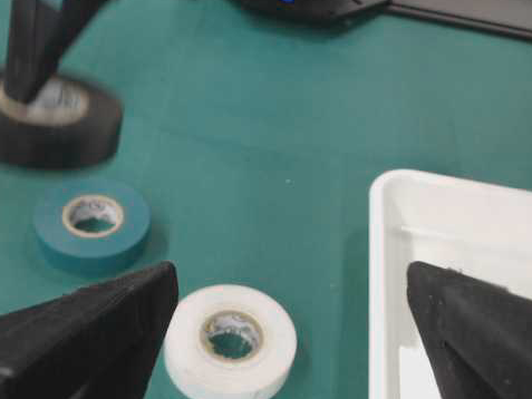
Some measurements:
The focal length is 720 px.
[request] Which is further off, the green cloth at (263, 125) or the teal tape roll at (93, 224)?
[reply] The green cloth.
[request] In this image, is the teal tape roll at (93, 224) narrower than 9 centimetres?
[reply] Yep.
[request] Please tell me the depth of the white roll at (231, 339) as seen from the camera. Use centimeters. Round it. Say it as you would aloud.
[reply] Forty-three centimetres.
